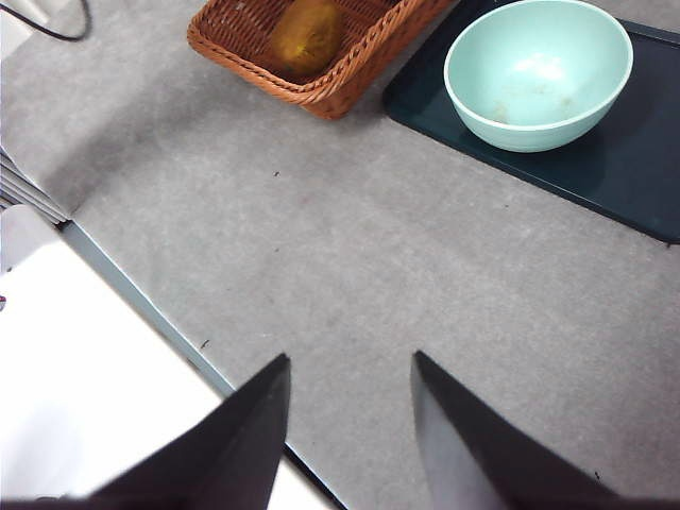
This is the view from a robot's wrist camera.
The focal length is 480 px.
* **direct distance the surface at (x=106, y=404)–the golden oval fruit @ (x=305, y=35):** 34.3 centimetres
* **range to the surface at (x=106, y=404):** 36.9 centimetres
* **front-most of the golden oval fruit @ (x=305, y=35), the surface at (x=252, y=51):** the golden oval fruit @ (x=305, y=35)
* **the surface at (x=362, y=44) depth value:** 37.9 centimetres
